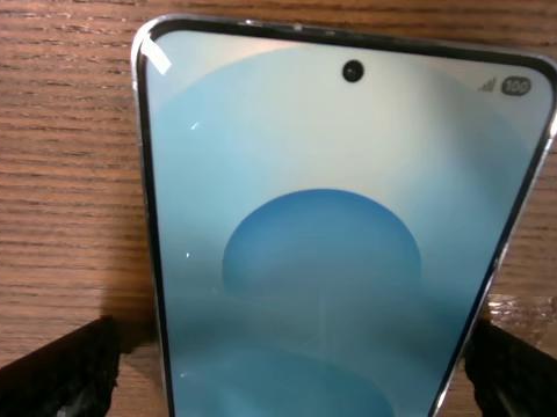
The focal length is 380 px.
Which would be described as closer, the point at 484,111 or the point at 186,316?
the point at 484,111

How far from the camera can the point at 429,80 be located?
0.199 ft

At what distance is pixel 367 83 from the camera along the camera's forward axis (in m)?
0.062

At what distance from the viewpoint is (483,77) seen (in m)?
0.060

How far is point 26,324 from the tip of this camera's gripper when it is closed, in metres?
0.071

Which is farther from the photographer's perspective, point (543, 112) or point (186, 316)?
point (186, 316)

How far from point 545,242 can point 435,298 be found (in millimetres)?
29

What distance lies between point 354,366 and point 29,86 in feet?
0.302

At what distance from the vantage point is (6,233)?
9.0 cm

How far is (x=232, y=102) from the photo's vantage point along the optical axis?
0.213 ft

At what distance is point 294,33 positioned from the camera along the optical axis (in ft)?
0.197

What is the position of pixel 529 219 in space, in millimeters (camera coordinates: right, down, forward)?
(55, 2, 79)

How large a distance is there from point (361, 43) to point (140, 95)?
0.124ft

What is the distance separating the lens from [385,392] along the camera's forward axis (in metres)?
0.094

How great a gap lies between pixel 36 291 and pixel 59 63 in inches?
2.26

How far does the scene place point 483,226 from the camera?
2.80 inches

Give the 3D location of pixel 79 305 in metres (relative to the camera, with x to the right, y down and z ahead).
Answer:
(-0.050, 0.025, 0.098)

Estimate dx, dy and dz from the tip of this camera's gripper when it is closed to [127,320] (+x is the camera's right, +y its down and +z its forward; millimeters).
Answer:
(-43, -5, 4)

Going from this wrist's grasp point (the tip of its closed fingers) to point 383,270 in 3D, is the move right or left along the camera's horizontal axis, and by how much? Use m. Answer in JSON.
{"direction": "right", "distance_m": 0.018}

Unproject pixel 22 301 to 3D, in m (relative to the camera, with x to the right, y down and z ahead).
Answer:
(-0.065, 0.024, 0.099)

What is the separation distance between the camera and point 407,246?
7.4cm

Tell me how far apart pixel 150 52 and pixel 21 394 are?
0.062m

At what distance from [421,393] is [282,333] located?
0.041 metres

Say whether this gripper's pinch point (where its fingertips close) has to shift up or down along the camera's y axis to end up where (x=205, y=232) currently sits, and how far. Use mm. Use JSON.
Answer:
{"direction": "up", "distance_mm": 29}

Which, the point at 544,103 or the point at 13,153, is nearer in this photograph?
the point at 544,103
